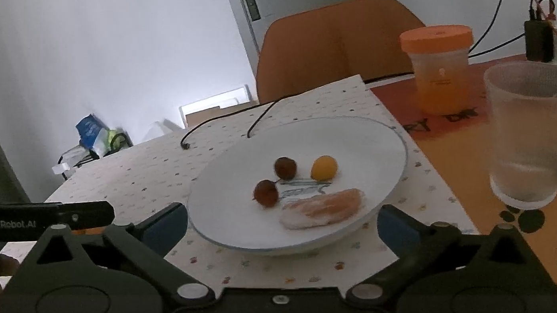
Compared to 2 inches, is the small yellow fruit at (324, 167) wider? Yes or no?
No.
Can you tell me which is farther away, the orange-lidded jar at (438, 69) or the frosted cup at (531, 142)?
The orange-lidded jar.
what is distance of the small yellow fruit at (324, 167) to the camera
Approx. 28 centimeters.
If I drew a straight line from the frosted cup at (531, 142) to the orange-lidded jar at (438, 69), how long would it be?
Approx. 20 centimeters.
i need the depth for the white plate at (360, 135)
Approx. 30 centimeters.
